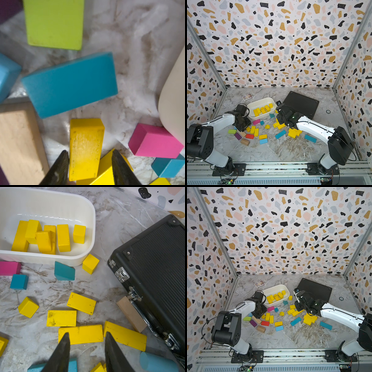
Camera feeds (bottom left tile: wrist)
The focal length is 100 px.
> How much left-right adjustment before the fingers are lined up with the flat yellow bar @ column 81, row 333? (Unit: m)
left: 0.015 meters
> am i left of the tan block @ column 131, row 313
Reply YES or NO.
YES
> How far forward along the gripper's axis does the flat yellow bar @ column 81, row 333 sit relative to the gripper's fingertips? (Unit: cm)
8.1 centimeters
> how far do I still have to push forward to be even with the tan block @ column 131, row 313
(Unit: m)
0.115 meters
